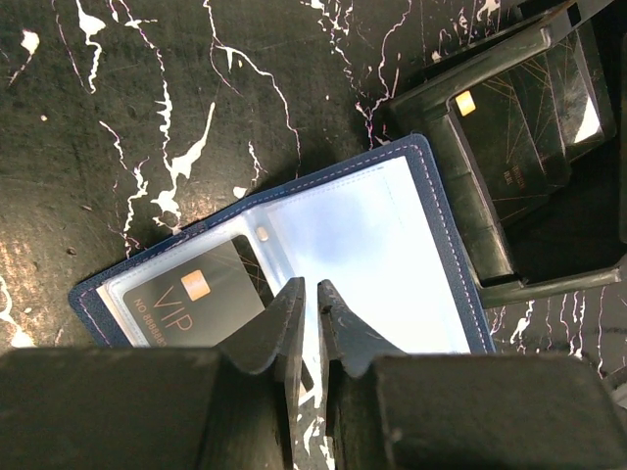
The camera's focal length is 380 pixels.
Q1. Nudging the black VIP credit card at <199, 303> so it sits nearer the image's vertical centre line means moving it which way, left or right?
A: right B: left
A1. A

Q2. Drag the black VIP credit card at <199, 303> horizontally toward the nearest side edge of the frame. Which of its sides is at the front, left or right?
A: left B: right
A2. A

